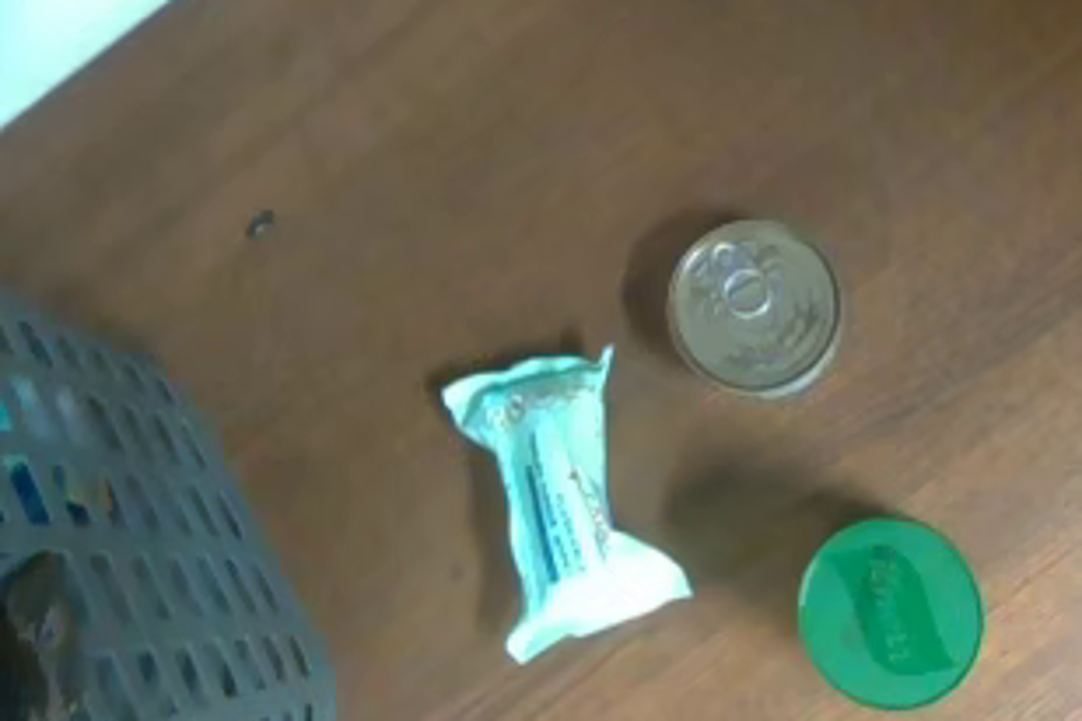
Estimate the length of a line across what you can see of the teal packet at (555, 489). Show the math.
Real span ~ 11.6 cm
Opposite edges: (515, 368), (601, 627)
Span in pixels = sqrt((601 - 515)**2 + (627 - 368)**2) = 273 px
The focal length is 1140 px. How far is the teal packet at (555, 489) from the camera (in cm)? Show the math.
Depth = focal length * real span / span in pixels = 1140 * 11.6 / 273 = 48.4 cm
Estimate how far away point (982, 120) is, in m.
0.529
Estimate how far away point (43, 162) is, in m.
0.614
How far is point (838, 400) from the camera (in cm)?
50.7
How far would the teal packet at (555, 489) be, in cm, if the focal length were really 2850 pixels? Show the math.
Depth = focal length * real span / span in pixels = 2850 * 11.6 / 273 = 121.1 cm
